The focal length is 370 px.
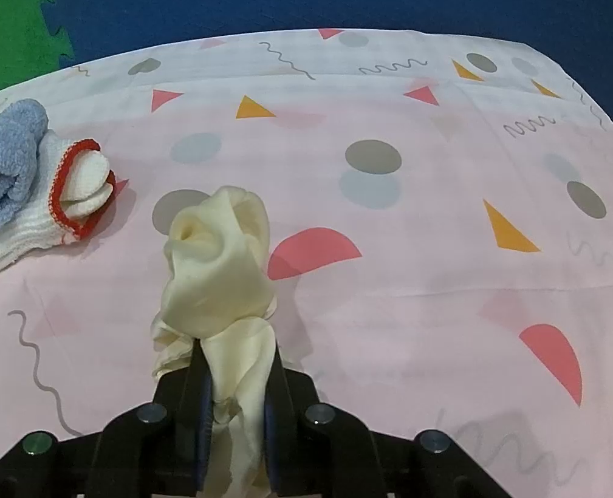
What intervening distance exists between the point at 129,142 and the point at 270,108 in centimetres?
9.4

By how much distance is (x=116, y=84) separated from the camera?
26.4cm

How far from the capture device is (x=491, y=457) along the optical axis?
99mm

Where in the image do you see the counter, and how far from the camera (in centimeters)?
[423, 308], 13.6 centimeters

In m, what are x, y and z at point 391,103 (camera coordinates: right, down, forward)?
(0.060, -0.095, 0.232)

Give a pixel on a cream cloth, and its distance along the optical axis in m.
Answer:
(222, 260), 0.083 m

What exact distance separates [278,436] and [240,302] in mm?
36

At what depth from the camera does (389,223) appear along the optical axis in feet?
0.537

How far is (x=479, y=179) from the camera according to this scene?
0.606ft

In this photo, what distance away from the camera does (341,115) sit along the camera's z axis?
0.725 ft

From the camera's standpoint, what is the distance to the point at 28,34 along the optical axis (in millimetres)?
280

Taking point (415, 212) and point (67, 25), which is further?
point (67, 25)

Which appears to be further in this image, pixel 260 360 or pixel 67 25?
pixel 67 25

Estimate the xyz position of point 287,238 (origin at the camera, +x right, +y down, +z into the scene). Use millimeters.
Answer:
(-8, -4, 158)

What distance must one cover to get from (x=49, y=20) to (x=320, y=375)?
43.2cm

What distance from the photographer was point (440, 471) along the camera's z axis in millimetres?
62

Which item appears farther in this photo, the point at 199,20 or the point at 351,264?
the point at 199,20

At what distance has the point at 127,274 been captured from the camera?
0.145m

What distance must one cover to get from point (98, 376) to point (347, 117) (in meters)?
0.194
